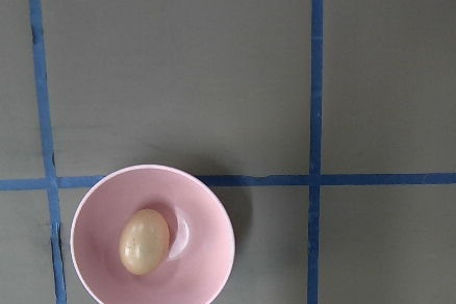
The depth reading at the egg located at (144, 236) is 41.5 centimetres.
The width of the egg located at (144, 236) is 4.3 centimetres.
